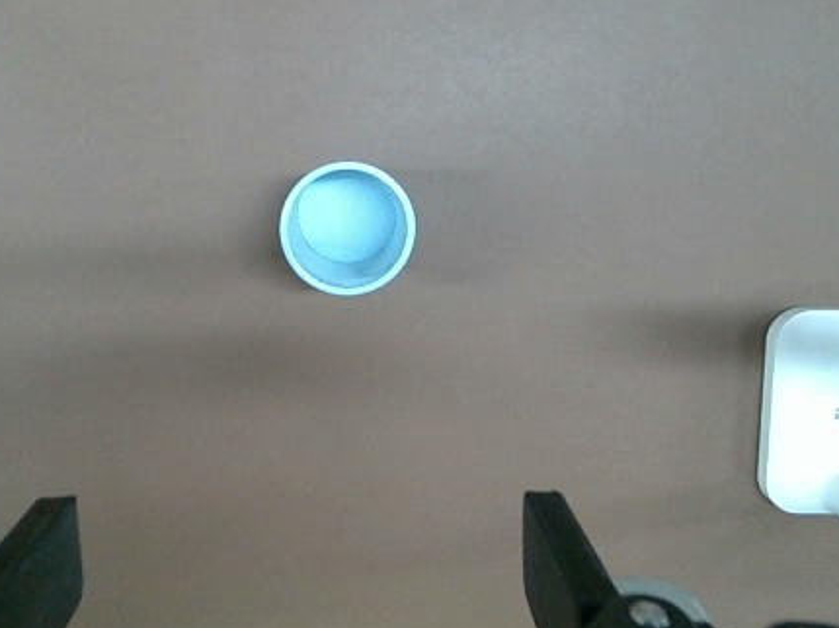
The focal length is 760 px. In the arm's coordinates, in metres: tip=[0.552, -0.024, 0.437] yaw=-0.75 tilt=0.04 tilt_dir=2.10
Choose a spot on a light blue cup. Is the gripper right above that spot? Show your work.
Light blue cup: pixel (350, 221)
Going straight down, the gripper lands at: (354, 254)
Gap right in the image ≈ -0.003 m
Gap up in the image ≈ 0.026 m
Image right, in the arm's axes = (cos(yaw), sin(yaw)) = (cos(-0.75), sin(-0.75)) = (0.732, -0.682)
Image up, in the arm's axes = (-sin(yaw), cos(yaw)) = (0.682, 0.732)
Move = gap right × image right + gap up × image up = -0.003 × (0.732, -0.682) + 0.026 × (0.682, 0.732) = (0.016, 0.021) m
New position = tip + move = (0.552, -0.024) + (0.016, 0.021) = (0.568, -0.003) m
Length of the move = √(0.016² + 0.021²) = 0.026 m
Lined up (within 0.02 m)? 0.026 ≥ 0.02, so no
